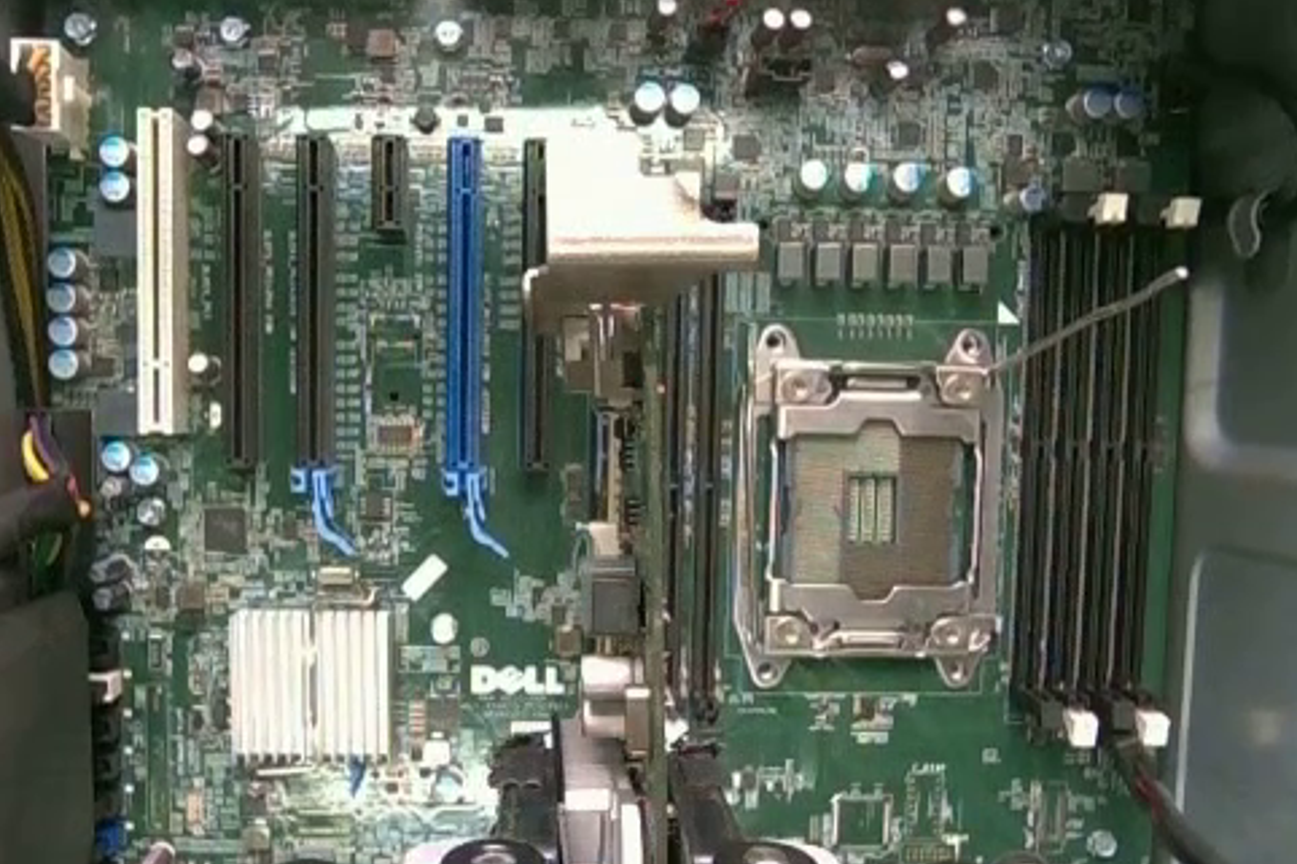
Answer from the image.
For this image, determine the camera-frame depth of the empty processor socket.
11.7 inches.
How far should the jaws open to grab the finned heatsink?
1.8 inches.
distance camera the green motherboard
11.7 inches.
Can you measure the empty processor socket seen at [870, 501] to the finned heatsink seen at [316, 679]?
6.4 inches.
